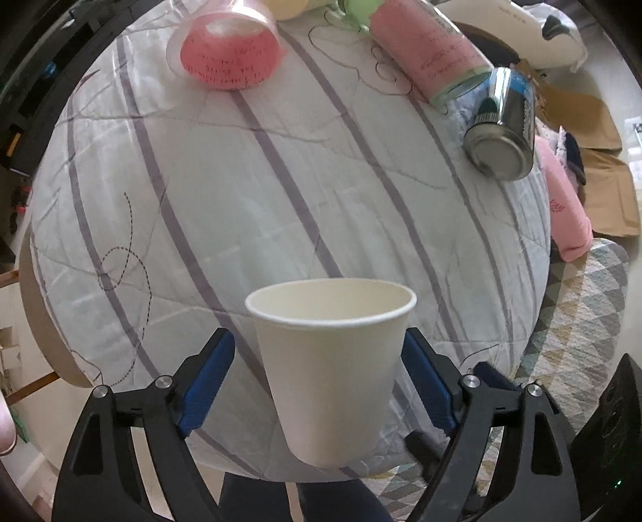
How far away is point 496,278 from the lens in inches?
6.80

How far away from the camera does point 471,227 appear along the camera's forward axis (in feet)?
0.547

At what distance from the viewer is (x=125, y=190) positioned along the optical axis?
0.112m

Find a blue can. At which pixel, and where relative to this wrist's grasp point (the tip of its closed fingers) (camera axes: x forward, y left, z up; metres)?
(501, 133), offset (-0.008, -0.136, 0.130)

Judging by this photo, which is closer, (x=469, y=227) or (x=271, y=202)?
(x=271, y=202)

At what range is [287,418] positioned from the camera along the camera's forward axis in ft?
0.315

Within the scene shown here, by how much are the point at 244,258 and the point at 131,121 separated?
0.127 meters

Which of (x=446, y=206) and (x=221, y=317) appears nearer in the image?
(x=221, y=317)

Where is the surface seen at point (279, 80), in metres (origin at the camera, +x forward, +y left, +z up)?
(0.132, 0.025, 0.125)

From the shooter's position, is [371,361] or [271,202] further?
[271,202]

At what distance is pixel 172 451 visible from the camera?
42mm

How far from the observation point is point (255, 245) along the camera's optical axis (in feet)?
0.434

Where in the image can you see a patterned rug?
(581, 321)

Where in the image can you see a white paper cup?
(329, 373)

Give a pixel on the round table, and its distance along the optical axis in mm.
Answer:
(280, 192), 135 mm

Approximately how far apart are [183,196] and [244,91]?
0.080 meters

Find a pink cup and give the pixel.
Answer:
(228,52)

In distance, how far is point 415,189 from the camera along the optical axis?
15.5 cm

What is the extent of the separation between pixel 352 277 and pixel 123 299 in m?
0.140

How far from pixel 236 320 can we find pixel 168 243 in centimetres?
5.9

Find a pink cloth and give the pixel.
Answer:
(566,217)

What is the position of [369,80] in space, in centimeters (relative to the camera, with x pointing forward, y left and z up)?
(14.7, -4.1, 14.0)

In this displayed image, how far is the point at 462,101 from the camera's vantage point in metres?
0.170
